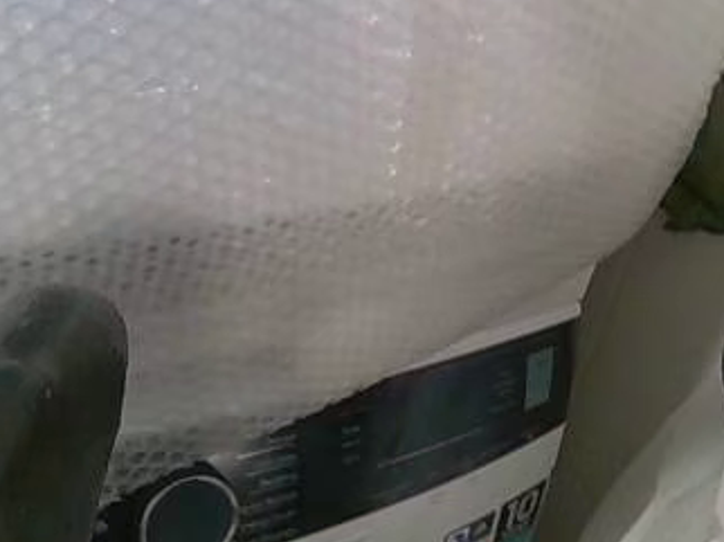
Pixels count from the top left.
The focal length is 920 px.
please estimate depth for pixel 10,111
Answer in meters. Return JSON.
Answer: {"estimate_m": 0.268}
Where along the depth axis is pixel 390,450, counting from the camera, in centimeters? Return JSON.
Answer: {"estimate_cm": 49.0}
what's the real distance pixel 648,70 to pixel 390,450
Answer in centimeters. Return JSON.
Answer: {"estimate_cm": 23.3}
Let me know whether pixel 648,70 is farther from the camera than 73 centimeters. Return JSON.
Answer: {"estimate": false}
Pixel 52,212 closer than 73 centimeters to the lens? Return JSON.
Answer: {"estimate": true}
